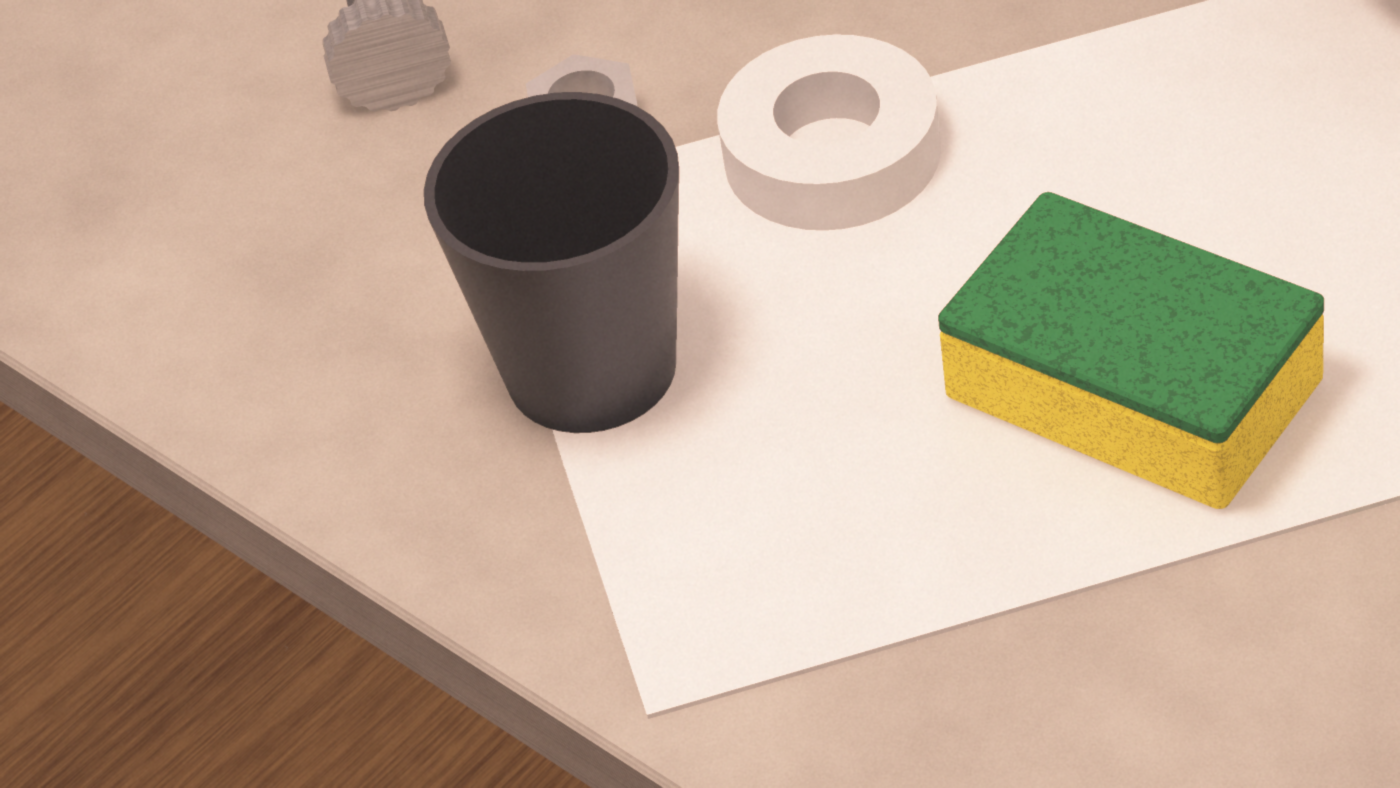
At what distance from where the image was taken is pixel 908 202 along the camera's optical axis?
1002mm

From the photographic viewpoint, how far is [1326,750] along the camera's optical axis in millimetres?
852

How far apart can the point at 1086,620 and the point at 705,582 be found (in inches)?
4.04

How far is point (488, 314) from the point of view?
3.021ft

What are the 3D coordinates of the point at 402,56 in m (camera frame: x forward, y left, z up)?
(1.047, 0.092, 0.104)

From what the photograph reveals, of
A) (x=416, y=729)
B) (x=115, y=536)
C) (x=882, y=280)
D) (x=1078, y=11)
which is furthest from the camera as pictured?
(x=115, y=536)

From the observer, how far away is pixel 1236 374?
2.936 ft

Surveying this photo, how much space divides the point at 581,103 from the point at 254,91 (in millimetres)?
176

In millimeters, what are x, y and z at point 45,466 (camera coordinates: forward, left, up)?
(1874, 362, -40)

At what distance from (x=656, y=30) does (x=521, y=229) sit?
136 millimetres

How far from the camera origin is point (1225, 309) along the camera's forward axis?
2.990ft

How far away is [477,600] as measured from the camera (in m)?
0.920

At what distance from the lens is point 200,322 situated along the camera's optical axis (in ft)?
3.304

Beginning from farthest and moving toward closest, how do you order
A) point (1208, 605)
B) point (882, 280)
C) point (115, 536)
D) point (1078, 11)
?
point (115, 536) > point (1078, 11) > point (882, 280) > point (1208, 605)

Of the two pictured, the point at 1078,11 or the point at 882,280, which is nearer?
the point at 882,280

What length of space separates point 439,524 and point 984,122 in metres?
0.213

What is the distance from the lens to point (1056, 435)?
3.037ft

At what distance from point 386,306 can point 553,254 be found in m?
0.062

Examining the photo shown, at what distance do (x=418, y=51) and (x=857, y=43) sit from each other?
0.447 ft

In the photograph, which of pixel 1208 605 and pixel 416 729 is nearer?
pixel 1208 605

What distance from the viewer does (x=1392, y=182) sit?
3.226 ft

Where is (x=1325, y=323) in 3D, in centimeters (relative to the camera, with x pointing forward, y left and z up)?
(94.9, -17.5, 2.0)
